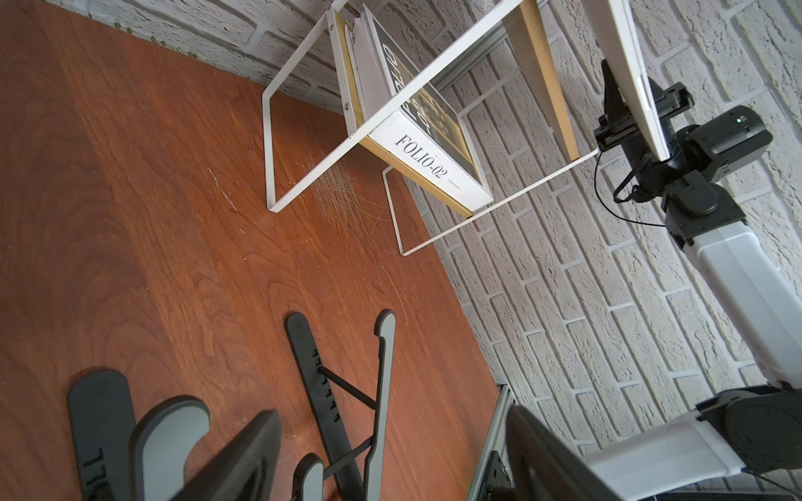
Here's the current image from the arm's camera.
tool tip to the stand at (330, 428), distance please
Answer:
about 26.4 cm
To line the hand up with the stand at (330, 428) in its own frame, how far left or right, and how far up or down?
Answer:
7.2 cm left, then 21.3 cm down
